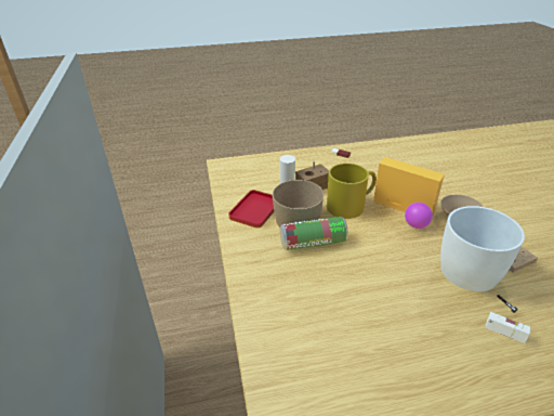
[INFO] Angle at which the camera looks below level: 37 degrees
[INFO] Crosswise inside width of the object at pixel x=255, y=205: 0.08 metres
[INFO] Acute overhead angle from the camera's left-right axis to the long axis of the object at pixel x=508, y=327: 31 degrees
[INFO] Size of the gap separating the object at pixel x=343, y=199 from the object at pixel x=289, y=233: 0.05 metres
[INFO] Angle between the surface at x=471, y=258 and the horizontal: 89 degrees
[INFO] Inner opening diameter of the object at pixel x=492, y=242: 0.12 metres
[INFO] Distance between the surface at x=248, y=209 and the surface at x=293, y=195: 0.11 metres
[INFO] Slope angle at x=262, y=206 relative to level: 1 degree
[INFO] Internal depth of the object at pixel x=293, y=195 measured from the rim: 0.07 metres
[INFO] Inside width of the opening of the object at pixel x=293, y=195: 0.11 metres
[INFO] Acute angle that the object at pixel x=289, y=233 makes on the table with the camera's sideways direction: 11 degrees
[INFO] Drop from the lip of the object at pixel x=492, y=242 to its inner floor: 0.11 metres
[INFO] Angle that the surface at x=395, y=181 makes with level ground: 90 degrees
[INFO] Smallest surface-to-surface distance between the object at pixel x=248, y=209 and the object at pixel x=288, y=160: 0.04 metres
